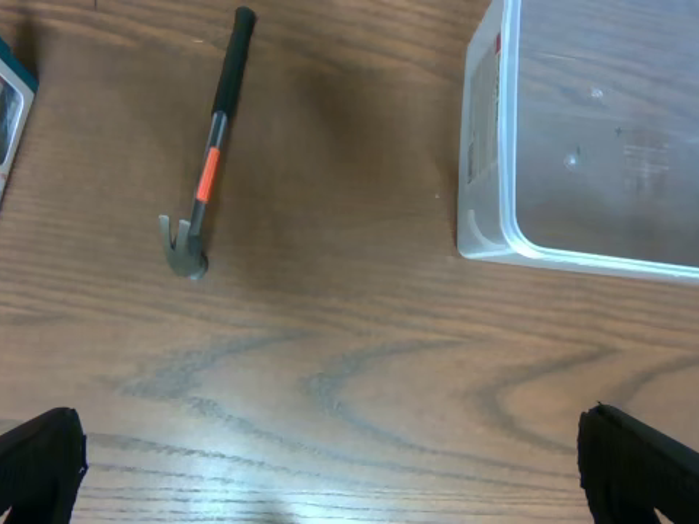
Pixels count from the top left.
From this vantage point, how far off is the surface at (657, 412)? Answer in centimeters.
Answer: 33.5
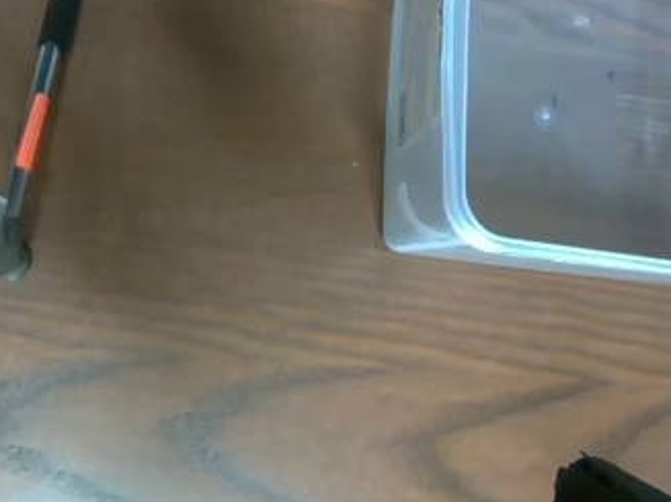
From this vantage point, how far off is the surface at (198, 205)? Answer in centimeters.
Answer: 31.0
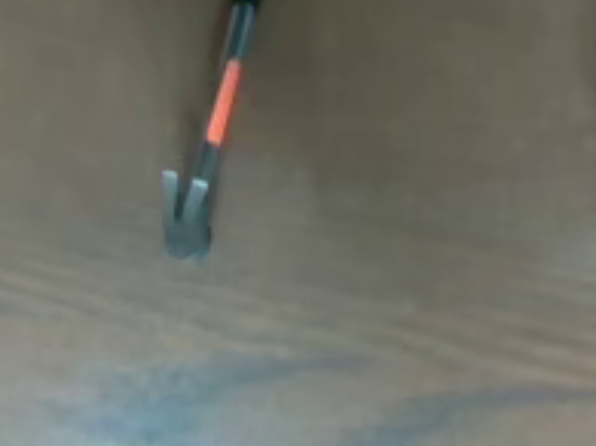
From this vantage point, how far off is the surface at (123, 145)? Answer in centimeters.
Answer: 40.8
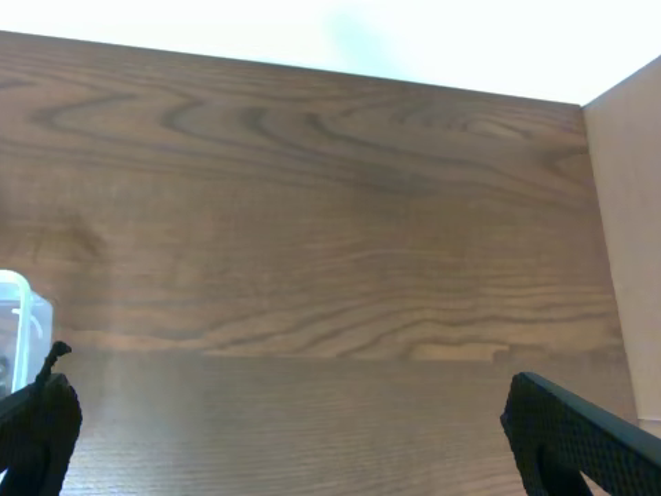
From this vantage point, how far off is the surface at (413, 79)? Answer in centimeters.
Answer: 59.0
